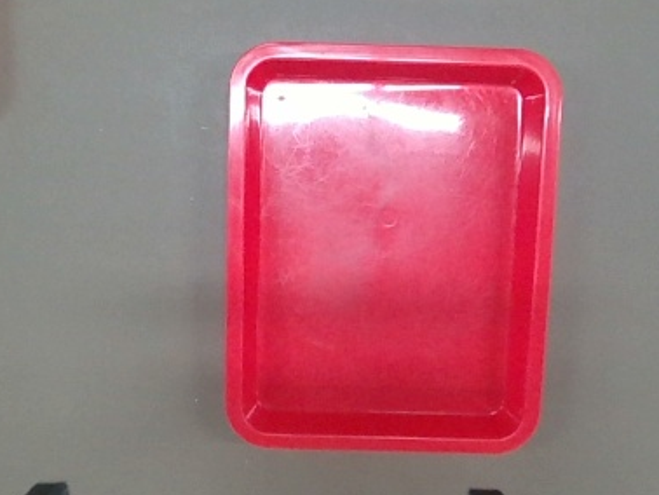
(1) Do you have the plain red tray in sight? True or false?
Solution: True
(2) Compute the depth of point (586, 272) in camera coordinates. Reply in plain English.
Solution: That's 58.1 cm.
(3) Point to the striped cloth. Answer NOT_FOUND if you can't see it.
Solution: NOT_FOUND
